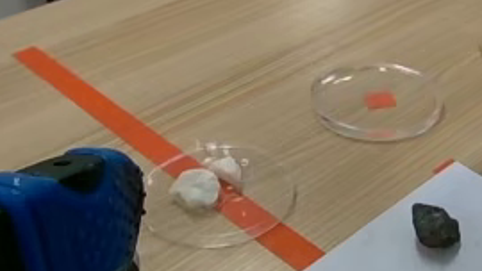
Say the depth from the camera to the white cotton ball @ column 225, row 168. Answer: 41.1 cm
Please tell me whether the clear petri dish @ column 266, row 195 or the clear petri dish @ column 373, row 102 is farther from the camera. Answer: the clear petri dish @ column 373, row 102
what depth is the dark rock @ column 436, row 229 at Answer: 36.8 cm
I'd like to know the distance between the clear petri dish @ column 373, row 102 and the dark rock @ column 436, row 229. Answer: 14.6 cm
